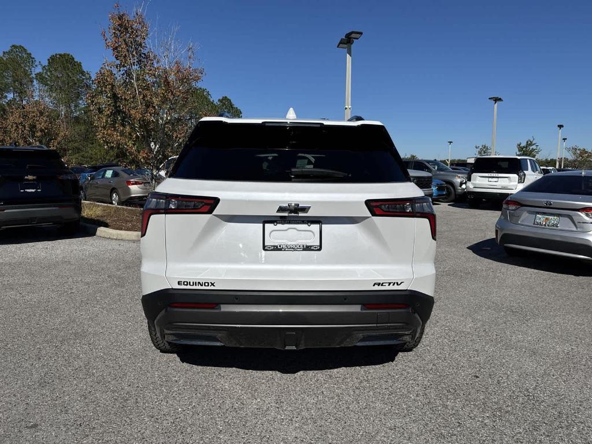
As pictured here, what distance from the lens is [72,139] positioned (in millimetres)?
45375

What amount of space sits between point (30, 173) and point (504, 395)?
8387 mm

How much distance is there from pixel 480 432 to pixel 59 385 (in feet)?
9.05

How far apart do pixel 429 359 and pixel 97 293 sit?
3869mm

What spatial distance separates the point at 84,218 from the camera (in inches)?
471

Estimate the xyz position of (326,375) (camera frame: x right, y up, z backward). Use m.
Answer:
(0.23, -1.13, -3.29)

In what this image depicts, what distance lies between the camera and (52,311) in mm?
4672

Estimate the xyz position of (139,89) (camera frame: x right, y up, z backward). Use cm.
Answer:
(-410, 345, -1163)

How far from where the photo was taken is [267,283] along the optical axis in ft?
8.70

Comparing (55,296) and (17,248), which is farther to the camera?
(17,248)

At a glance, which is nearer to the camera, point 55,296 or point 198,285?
point 198,285

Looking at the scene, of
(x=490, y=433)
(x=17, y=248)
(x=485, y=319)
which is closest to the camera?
(x=490, y=433)

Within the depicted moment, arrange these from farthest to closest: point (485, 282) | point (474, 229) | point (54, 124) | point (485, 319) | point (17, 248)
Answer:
point (54, 124), point (474, 229), point (17, 248), point (485, 282), point (485, 319)

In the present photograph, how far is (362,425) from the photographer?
8.64ft

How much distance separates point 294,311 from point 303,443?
0.72m

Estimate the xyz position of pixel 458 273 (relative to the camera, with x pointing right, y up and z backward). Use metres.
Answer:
(2.41, -0.77, -6.58)

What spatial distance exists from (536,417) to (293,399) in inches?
59.4

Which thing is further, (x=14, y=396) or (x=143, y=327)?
(x=143, y=327)

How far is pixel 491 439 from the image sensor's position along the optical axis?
99.0 inches

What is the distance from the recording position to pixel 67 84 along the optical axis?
194ft

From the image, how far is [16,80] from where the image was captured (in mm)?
56781

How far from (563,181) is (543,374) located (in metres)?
4.94

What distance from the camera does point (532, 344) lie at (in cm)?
390
